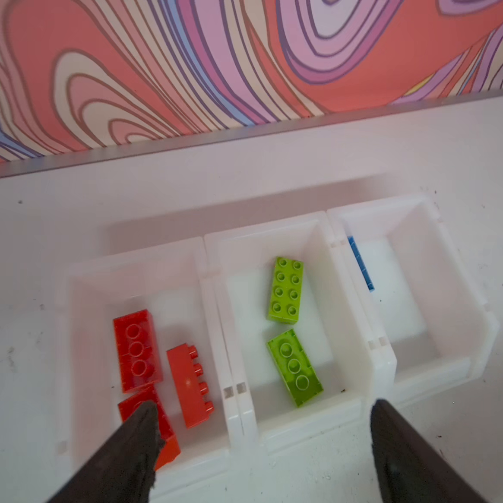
If the robot grabbed the red lego at column 191, row 391 when it meant to grab the lime green lego at column 292, row 360, did it err to the right or left?
Answer:
left
Passing an item from the spot of the red lego at column 191, row 391 to the spot of the lime green lego at column 292, row 360, which image direction does it move: left or right?
Answer:
right
